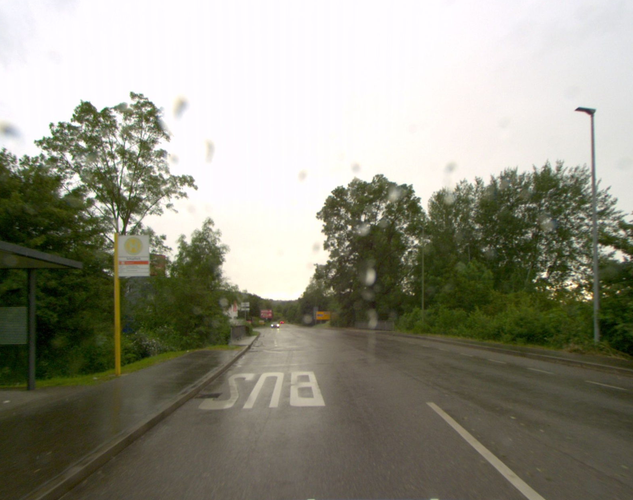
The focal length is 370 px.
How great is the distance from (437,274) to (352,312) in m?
22.7

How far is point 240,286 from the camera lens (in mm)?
23427

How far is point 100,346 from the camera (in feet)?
43.8

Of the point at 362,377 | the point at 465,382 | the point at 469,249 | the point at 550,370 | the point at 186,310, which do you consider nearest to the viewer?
the point at 465,382

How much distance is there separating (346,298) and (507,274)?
21.4 metres

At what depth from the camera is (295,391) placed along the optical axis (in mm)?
7650

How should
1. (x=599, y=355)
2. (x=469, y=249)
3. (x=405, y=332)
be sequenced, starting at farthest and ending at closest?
(x=469, y=249), (x=405, y=332), (x=599, y=355)

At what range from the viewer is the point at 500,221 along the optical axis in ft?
121

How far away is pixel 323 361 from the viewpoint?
13065mm

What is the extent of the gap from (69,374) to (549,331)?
59.5 feet

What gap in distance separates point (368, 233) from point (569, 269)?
19854mm

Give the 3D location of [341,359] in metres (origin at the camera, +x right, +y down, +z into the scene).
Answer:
(0.99, 4.22, 13.62)

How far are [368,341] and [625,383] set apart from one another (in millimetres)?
14449

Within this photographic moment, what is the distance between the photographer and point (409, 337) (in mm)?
23860

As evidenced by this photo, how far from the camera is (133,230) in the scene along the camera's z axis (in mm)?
24350

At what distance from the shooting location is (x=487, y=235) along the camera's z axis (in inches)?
1463

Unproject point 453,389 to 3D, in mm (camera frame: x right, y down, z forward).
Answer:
(3035, 3086, 7717)

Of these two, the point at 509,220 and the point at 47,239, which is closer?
the point at 47,239

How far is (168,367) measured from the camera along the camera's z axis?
10.3 metres

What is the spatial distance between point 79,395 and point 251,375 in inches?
174

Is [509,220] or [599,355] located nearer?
[599,355]

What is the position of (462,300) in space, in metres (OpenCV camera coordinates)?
(10.66, 3.72, 26.54)
